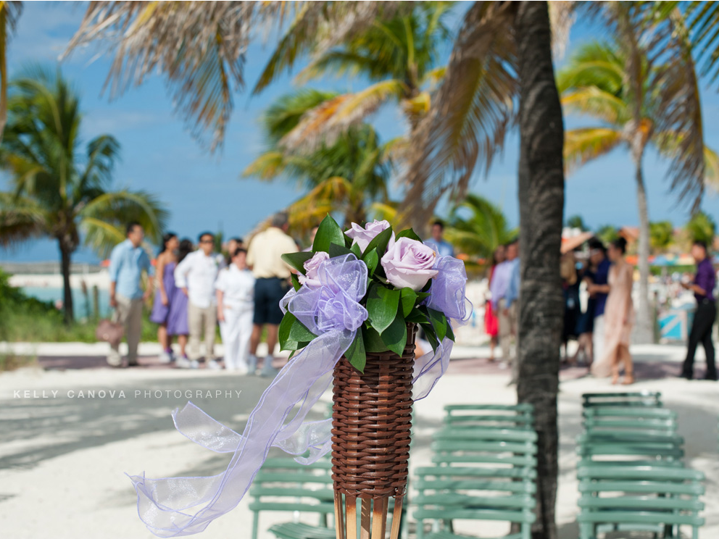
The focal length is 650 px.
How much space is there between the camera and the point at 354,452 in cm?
151

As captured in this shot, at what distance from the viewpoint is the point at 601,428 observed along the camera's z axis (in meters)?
4.53

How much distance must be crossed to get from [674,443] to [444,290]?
3.09m

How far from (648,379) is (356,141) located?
1246cm

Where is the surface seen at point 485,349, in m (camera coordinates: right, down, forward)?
(2.75, 1.75, 14.19)

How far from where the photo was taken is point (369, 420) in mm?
1503

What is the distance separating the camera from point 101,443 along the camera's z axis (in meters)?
6.15

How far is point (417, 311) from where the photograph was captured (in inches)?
62.3

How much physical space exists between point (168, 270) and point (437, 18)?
31.6 feet

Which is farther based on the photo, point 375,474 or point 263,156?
point 263,156

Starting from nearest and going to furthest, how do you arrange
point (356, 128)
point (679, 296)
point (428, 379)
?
point (428, 379)
point (356, 128)
point (679, 296)

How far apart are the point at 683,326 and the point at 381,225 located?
48.7ft

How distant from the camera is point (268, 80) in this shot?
20.7 ft

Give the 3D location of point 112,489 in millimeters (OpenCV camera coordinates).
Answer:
(-1904, 1697, 4930)

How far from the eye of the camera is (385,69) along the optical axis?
16.9 meters

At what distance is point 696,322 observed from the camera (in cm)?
901

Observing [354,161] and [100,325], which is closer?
[100,325]

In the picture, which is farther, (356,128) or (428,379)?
(356,128)

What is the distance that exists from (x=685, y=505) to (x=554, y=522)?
0.86 meters

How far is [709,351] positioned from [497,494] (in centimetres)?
649

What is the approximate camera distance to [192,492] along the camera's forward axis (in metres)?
1.57

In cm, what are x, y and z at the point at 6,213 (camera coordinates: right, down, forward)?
(-917, -146, 1652)

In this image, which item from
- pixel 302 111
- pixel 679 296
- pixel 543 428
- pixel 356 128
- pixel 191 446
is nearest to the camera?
pixel 543 428
